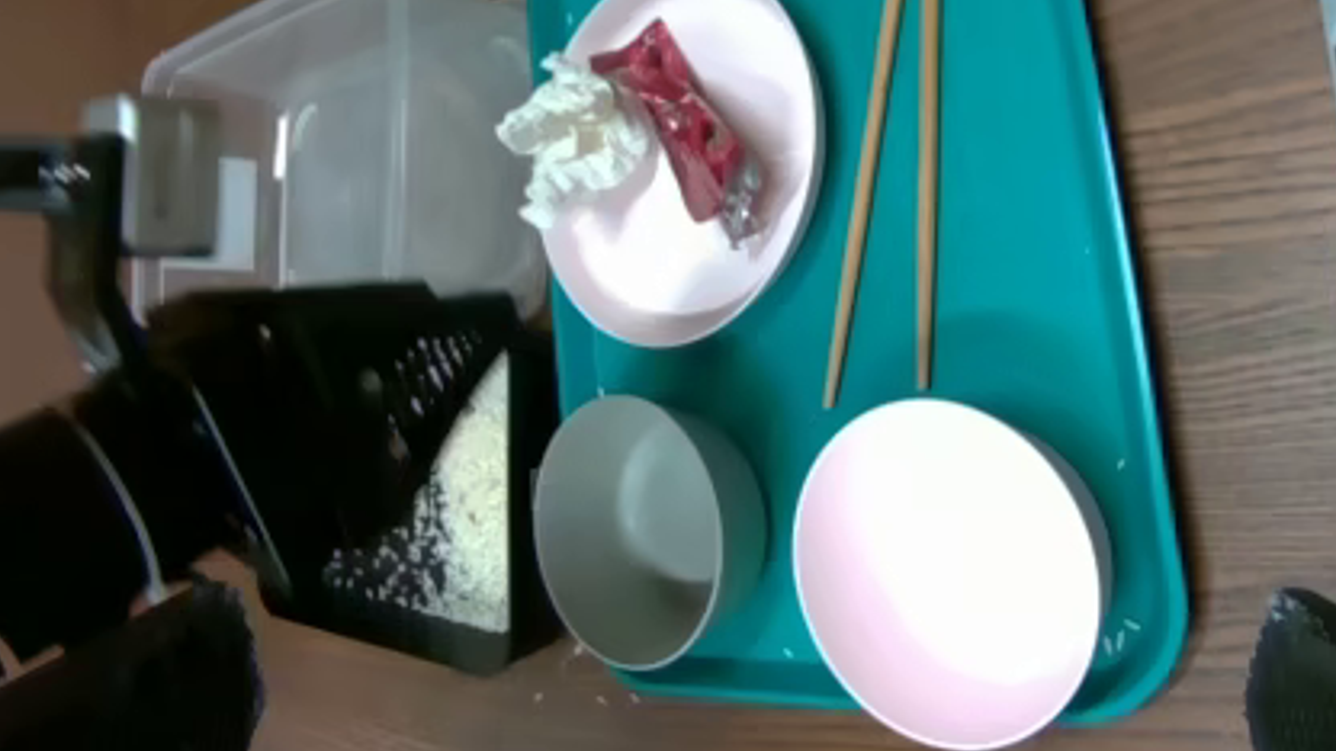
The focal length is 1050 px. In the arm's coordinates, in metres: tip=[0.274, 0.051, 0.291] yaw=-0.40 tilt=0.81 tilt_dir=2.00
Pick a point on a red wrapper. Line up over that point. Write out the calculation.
Red wrapper: pixel (647, 69)
Going straight down, the gripper lands at: (1332, 435)
Gap right in the image ≈ -0.288 m
Gap up in the image ≈ 0.163 m
Image right, in the arm's axes = (cos(yaw), sin(yaw)) = (cos(-0.40), sin(-0.40)) = (0.921, -0.389)
Image up, in the arm's axes = (-sin(yaw), cos(yaw)) = (0.389, 0.921)
Move = gap right × image right + gap up × image up = -0.288 × (0.921, -0.389) + 0.163 × (0.389, 0.921) = (-0.202, 0.262) m
Goal = tip + move = (0.274, 0.051) + (-0.202, 0.262) = (0.072, 0.313) m
Length of the move = √((-0.202)² + 0.262²) = 0.331 m
Lined up already (within 0.02 m)? 0.331 ≥ 0.02, so no
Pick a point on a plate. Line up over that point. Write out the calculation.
Plate: pixel (653, 271)
Going straight down, the gripper lands at: (1332, 435)
Gap right in the image ≈ -0.296 m
Gap up in the image ≈ 0.065 m
Image right, in the arm's axes = (cos(yaw), sin(yaw)) = (cos(-0.40), sin(-0.40)) = (0.921, -0.389)
Image up, in the arm's axes = (-sin(yaw), cos(yaw)) = (0.389, 0.921)
Move = gap right × image right + gap up × image up = -0.296 × (0.921, -0.389) + 0.065 × (0.389, 0.921) = (-0.247, 0.175) m
Goal = tip + move = (0.274, 0.051) + (-0.247, 0.175) = (0.027, 0.226) m
Length of the move = √((-0.247)² + 0.175²) = 0.303 m
Lined up already (within 0.02 m)? 0.303 ≥ 0.02, so no
